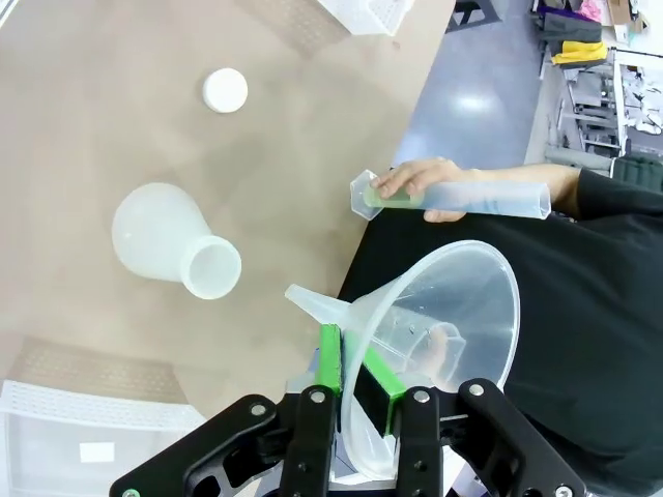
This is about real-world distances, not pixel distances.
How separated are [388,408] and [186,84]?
0.397m

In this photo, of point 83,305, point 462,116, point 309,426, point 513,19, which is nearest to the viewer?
point 309,426

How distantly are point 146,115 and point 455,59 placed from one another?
2.508 m

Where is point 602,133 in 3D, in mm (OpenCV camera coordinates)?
(4100, -1849, 4437)

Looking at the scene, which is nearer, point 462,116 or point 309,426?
point 309,426

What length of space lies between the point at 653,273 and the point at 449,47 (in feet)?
7.763

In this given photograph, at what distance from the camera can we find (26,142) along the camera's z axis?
0.875ft

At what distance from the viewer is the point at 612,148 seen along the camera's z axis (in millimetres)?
4396

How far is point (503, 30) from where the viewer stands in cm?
269.6

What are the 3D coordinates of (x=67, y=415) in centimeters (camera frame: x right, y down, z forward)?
(-27.6, 16.8, 29.4)

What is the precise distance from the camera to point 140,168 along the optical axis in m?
0.360

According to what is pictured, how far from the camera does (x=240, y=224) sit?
18.24 inches

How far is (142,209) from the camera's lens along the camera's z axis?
1.186ft

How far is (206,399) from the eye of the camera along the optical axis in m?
0.485

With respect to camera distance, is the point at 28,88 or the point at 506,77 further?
the point at 506,77

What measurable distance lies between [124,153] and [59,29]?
0.161 metres

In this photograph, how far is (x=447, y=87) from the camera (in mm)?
2270

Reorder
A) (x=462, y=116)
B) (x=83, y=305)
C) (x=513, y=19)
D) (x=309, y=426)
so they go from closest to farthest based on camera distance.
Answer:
(x=309, y=426) → (x=83, y=305) → (x=462, y=116) → (x=513, y=19)

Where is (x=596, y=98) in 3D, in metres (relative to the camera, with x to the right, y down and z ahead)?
(3.857, -2.281, 4.178)

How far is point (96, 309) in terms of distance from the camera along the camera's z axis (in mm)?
358

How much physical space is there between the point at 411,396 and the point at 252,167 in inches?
15.79

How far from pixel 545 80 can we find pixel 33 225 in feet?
15.776

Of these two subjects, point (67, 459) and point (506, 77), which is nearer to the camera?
point (67, 459)
